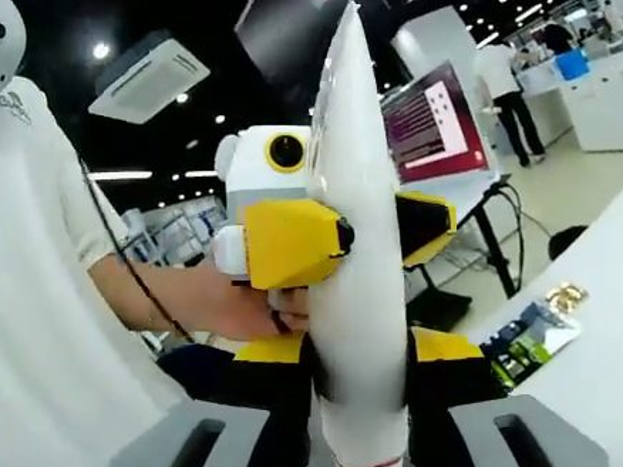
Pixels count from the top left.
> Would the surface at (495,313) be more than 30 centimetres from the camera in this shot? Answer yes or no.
yes
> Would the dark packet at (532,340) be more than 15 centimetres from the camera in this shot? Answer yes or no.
yes
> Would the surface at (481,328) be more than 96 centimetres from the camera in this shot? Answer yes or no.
no
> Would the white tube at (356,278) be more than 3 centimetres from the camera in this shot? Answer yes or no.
yes
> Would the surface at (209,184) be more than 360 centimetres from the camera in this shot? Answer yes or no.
yes
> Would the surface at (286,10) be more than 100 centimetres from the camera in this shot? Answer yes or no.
no
